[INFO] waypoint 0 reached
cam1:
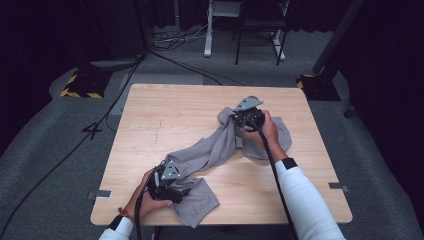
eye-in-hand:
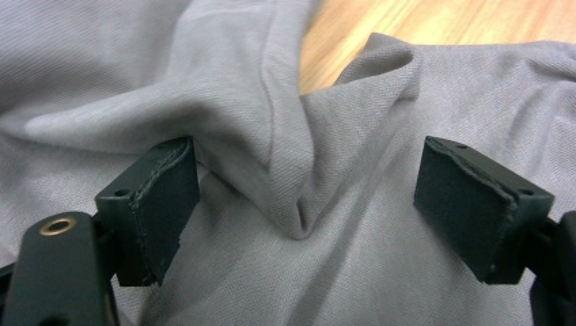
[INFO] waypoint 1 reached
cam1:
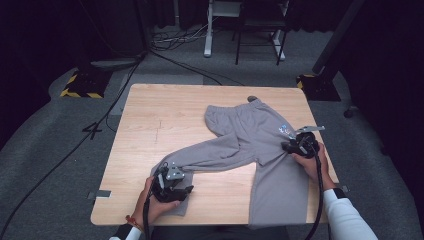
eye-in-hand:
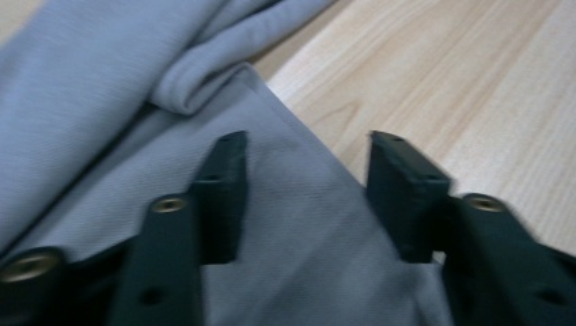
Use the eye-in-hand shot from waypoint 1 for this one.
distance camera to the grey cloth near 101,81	10.3 centimeters
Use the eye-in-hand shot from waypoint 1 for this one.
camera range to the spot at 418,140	12.8 centimeters
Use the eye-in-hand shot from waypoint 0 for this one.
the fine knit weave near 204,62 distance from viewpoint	11.4 centimeters
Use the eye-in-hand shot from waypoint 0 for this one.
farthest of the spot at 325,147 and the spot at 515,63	the spot at 515,63
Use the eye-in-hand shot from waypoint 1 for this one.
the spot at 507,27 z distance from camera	15.7 centimeters
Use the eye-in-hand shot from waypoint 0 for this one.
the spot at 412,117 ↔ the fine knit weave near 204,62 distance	8.6 centimeters
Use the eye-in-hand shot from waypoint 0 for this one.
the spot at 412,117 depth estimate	11.9 centimeters
